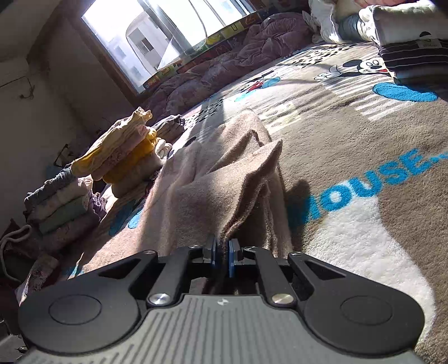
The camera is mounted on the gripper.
The camera depth at the brown cartoon-printed blanket seen at (x=364, y=139) is 0.187 metres.
Point (x=247, y=185) has a depth from the camera of 0.160 metres.
In this image, the depth of point (x=314, y=136) is roughly 0.255 metres.
